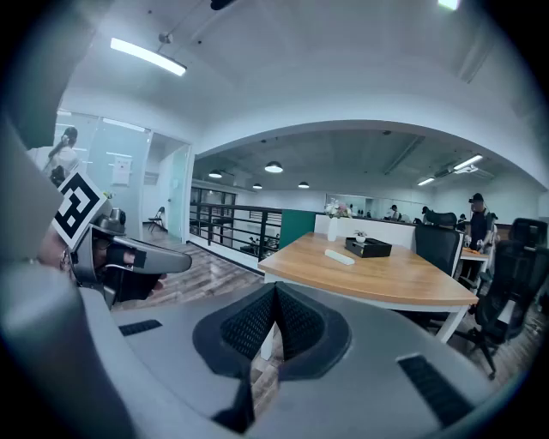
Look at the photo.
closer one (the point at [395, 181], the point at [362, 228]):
point at [362, 228]
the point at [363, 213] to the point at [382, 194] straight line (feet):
4
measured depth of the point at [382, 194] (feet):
14
